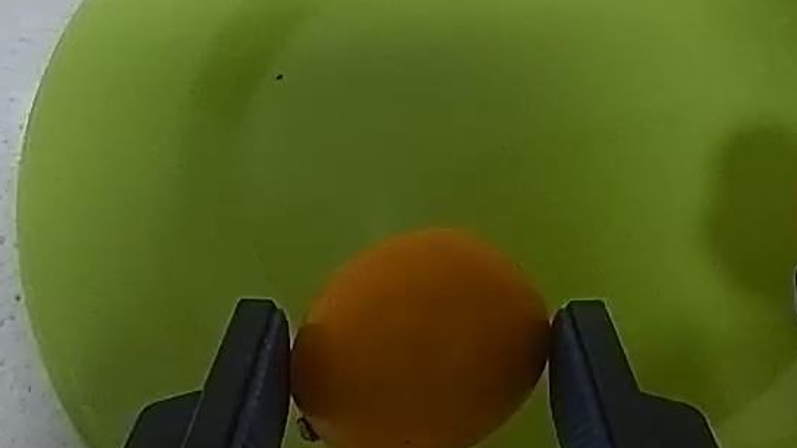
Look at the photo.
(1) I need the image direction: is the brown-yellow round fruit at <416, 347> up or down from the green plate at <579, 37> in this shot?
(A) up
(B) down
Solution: B
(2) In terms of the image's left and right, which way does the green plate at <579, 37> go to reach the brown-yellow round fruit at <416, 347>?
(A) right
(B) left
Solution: B
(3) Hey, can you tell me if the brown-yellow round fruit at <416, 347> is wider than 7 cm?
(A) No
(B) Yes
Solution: A
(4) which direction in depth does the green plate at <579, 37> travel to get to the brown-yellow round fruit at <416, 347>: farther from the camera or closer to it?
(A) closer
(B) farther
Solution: A
